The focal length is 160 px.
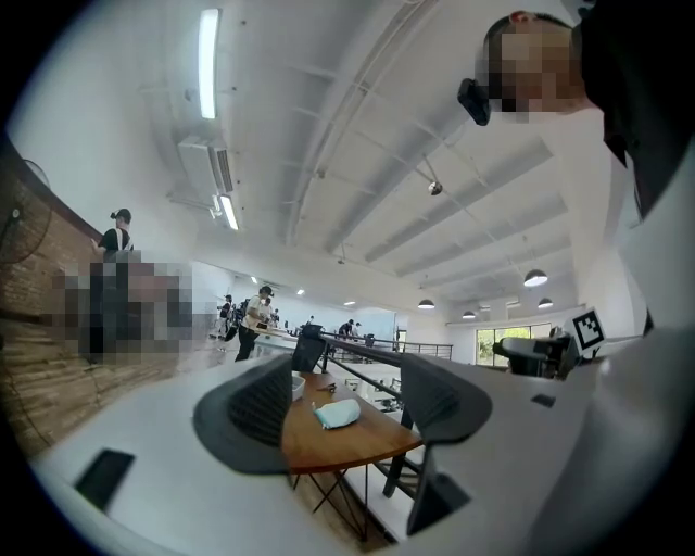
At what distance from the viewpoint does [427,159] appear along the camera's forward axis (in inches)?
76.47

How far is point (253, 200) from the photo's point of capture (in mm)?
3114

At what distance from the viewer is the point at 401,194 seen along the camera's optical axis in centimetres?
291.2

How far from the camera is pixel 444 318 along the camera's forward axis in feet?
18.428

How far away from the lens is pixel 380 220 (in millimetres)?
3727

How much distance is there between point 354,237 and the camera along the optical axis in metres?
4.474

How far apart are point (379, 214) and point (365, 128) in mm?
1690

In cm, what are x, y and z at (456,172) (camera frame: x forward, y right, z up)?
(220.8, 185.5, 175.0)

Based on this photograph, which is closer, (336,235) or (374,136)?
(374,136)

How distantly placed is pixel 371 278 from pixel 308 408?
514.1 cm

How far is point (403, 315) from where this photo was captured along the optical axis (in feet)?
19.476

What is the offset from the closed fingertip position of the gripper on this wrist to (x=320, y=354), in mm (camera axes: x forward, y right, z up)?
(1449, -285, -771)

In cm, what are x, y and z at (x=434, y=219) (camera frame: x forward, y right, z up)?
(327.7, 193.3, 121.4)

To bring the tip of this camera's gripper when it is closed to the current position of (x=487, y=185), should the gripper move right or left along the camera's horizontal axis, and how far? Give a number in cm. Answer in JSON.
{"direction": "right", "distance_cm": 250.4}

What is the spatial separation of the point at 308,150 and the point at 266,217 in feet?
7.557

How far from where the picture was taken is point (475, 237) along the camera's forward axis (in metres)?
3.515

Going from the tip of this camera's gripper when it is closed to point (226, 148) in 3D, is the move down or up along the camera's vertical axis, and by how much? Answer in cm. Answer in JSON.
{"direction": "up", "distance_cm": 165.0}

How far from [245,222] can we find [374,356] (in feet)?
14.749

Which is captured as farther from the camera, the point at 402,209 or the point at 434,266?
the point at 434,266

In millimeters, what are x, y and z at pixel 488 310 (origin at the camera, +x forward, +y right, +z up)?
(4618, 4920, -1258)

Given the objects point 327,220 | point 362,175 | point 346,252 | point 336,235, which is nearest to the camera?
point 362,175

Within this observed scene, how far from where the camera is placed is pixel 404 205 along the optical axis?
3.184 meters

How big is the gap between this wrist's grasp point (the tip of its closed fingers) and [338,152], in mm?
2848

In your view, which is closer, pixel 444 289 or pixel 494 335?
pixel 494 335

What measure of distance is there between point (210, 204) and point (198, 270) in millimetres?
2350

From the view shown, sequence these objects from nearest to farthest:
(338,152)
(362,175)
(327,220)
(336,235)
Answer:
(338,152) → (362,175) → (327,220) → (336,235)

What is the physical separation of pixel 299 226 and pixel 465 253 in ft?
14.841
